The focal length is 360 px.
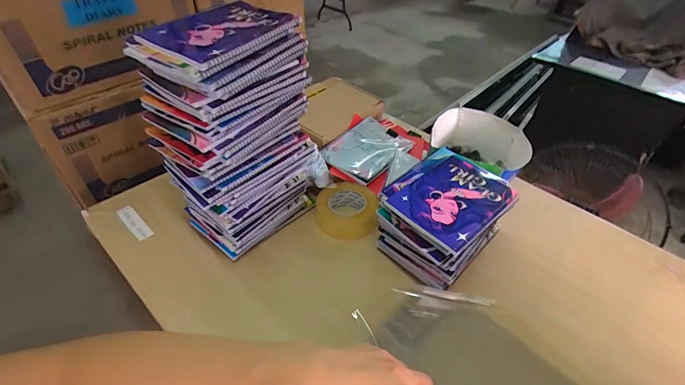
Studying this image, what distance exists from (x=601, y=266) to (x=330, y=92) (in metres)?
0.855

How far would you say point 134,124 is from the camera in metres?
0.966

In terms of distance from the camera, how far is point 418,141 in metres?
1.050

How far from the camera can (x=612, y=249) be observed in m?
0.814

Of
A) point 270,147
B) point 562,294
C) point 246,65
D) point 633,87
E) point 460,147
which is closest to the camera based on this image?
point 246,65

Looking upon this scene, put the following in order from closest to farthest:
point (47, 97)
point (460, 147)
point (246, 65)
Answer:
1. point (246, 65)
2. point (47, 97)
3. point (460, 147)

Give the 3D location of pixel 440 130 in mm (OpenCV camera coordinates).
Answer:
(257, -163, 952)

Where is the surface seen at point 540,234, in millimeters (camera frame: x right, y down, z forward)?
(454, 96, 831)

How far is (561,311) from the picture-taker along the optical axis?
703 millimetres

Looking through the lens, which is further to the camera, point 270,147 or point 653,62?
point 653,62

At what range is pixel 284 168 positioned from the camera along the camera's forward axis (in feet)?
2.320

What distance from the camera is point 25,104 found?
820mm

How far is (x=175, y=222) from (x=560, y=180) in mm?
1094

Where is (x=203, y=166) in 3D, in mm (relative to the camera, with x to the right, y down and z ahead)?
(-219, -41, 569)

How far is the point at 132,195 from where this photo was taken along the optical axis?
0.860 meters

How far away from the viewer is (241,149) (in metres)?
0.577

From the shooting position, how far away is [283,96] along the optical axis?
23.57 inches

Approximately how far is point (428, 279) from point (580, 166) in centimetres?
71.9

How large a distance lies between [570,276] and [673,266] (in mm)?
243

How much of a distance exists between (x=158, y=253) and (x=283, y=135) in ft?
1.228

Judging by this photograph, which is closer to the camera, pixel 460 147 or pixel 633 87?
pixel 460 147

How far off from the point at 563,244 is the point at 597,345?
235mm

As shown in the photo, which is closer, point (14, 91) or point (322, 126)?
point (14, 91)
